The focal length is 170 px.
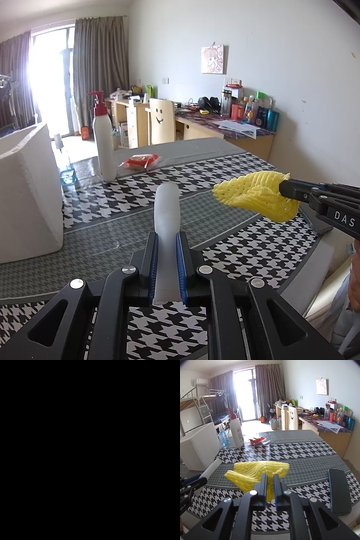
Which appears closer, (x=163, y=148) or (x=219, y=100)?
(x=163, y=148)

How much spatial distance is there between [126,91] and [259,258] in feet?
9.670

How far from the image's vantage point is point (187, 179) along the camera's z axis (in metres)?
0.372

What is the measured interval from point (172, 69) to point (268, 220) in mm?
2071

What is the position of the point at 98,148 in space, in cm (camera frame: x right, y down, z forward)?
(-15.8, -6.4, 30.5)

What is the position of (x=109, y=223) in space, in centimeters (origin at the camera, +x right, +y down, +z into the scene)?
(-11.0, 6.7, 24.5)

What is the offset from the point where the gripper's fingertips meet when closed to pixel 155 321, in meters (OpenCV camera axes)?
(-0.012, 0.100, 0.003)

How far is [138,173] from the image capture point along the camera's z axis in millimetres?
379

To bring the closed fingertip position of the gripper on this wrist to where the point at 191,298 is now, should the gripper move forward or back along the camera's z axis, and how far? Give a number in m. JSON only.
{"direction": "back", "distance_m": 0.067}

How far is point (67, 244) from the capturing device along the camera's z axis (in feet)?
0.644

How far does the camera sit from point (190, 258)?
0.085 metres

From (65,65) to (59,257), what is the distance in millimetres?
3770

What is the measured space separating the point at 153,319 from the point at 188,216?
17.0 centimetres

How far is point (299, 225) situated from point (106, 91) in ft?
11.915

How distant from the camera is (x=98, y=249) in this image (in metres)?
0.200

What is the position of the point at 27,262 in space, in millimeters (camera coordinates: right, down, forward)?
(-221, 116, 150)

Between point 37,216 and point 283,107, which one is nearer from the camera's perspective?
point 37,216

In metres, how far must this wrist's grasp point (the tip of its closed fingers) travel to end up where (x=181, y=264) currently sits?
0.050

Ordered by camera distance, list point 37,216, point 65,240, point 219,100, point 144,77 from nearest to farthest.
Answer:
point 37,216 < point 65,240 < point 219,100 < point 144,77

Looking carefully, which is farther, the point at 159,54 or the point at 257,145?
the point at 159,54

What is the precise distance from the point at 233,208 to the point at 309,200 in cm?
18.1

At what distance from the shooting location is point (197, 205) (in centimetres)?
29.9

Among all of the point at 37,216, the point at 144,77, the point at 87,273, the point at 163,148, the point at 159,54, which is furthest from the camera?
the point at 144,77

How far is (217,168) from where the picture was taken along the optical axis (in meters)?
0.431

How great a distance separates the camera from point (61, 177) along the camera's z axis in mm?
315

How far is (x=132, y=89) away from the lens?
249.7cm

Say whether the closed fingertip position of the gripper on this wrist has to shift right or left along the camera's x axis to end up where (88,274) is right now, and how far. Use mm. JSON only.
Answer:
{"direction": "left", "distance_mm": 101}
